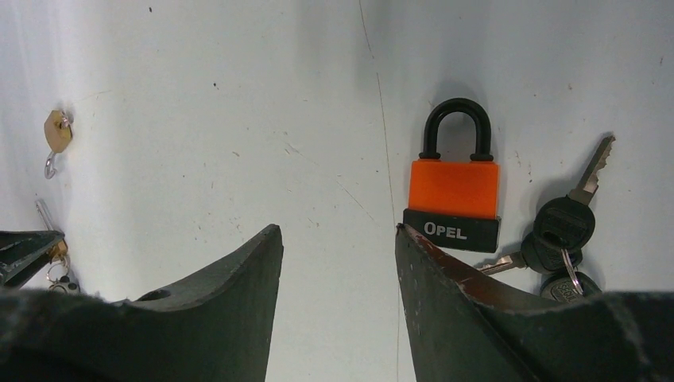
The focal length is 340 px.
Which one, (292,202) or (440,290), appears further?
(292,202)

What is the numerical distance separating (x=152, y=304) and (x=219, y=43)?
230mm

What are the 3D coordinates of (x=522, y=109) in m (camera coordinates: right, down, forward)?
(0.087, -0.039, 0.161)

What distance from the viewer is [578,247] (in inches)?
5.85

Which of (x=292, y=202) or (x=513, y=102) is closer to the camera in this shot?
(x=513, y=102)

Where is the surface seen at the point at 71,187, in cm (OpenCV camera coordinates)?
(-30.5, -0.6, 38.6)

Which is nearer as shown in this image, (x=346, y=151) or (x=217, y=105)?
(x=346, y=151)

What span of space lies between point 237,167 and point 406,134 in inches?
5.18

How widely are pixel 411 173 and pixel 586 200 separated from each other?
7.8 cm

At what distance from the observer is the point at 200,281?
85 mm

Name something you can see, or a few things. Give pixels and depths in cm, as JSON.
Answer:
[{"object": "orange padlock", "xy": [454, 189], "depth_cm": 16.2}]

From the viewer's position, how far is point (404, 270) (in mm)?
125

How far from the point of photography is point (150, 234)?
32.2 centimetres

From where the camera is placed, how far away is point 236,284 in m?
0.083

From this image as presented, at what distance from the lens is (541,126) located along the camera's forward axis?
0.518 ft

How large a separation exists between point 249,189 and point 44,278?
376 millimetres

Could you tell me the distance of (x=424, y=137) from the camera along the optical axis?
185 millimetres

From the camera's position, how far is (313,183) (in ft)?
0.735
